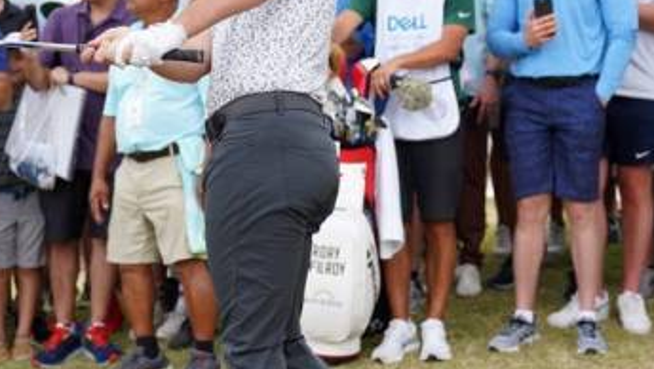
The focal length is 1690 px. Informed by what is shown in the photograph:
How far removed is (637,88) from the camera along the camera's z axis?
8699mm

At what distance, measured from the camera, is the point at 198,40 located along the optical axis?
5.49 meters

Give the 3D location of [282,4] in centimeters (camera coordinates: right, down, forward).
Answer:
(-13, -53, 499)

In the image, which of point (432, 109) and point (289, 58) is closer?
point (289, 58)

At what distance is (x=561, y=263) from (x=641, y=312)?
1.99 metres

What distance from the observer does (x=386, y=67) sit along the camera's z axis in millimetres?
8343

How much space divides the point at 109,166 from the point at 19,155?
48cm

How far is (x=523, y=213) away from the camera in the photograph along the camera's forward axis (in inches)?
333

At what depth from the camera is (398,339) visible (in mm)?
8397

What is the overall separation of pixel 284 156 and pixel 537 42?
3613mm

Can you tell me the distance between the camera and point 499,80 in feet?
31.3

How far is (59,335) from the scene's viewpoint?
357 inches

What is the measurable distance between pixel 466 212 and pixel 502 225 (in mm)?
786

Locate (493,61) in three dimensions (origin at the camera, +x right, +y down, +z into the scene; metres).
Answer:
(0.92, -0.68, 9.37)

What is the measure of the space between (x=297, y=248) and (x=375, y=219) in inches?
138

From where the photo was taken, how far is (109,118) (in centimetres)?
879

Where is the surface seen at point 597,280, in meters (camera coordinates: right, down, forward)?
(1.35, 0.48, 8.44)

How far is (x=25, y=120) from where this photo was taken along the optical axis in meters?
9.03

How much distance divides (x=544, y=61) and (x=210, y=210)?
3724 millimetres

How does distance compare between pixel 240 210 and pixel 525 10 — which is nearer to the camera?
pixel 240 210

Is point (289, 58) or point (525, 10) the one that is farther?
point (525, 10)
